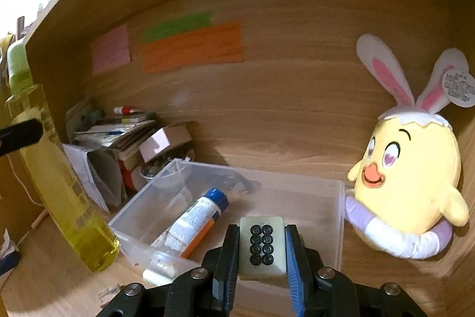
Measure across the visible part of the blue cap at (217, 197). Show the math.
Real size ≈ 3.5 cm
Edge pixels: (209, 190), (227, 206)
Size in the image = √((227 − 209)² + (206 − 190)²) = 24 px
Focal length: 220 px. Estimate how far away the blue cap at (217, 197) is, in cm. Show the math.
Distance = focal length × real size / size in the image = 220 × 3.5 / 24 = 32.1 cm
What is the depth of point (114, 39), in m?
0.311
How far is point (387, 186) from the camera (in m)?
0.199
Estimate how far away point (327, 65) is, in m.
0.270
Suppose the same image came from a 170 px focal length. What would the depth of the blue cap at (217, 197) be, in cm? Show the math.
Distance = focal length × real size / size in the image = 170 × 3.5 / 24 = 24.8 cm
